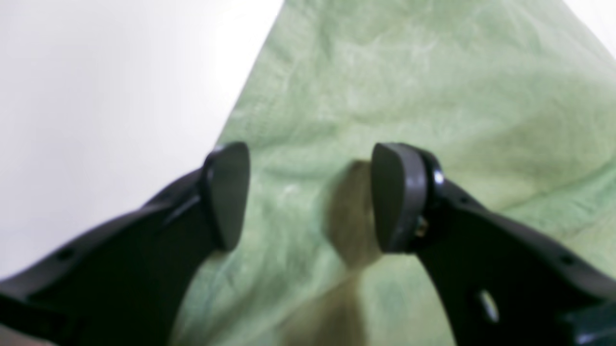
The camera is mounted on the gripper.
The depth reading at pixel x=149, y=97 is 4.1 inches.
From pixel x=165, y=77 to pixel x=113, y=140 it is 1.3 inches.
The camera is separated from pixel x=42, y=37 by 3.6 inches.
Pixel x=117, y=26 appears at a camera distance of 3.9 inches.
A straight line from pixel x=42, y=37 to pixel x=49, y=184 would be 2.1 inches long.
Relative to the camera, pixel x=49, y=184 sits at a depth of 3.8 inches.
